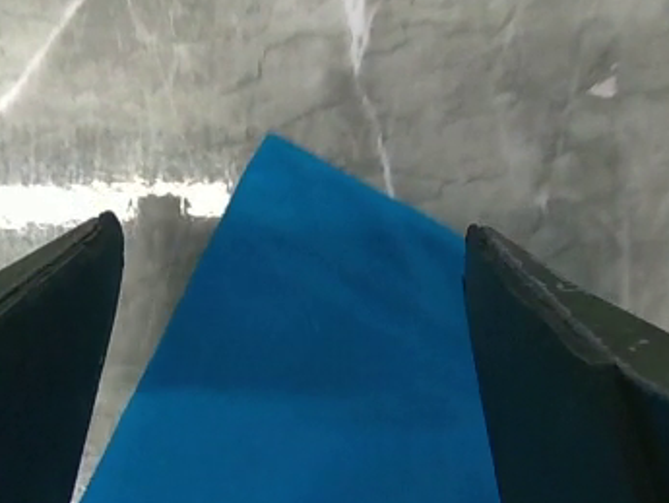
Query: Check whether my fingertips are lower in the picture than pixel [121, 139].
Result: yes
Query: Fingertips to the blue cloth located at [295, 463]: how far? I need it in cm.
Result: roughly 5.5 centimeters
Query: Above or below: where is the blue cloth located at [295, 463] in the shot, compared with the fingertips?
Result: below
